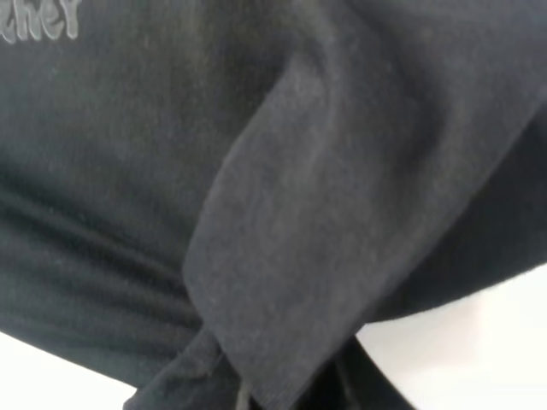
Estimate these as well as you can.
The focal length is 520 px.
Question: I'd like to know which is nearer the camera: point [448, 364] or point [7, 375].
Answer: point [448, 364]

Question: Please report the distance between the lens and point [426, 377]. [centimeters]
Answer: approx. 17.7 cm

Question: depth from camera for point [385, 359]
[centimeters]
Answer: approx. 18.0 cm

Question: Point [25, 386] or point [483, 388]: which one is nearer the camera?
Answer: point [483, 388]

Question: What depth would a depth sensor at the camera report for point [463, 342] in centimeters?
Answer: approx. 17.6 cm

Question: From point [448, 364], how far is point [426, 377] in centimeters?
Answer: approx. 0.8 cm

Question: What's the distance between point [385, 359] and point [7, 375] in centimeters?
Answer: approx. 14.4 cm

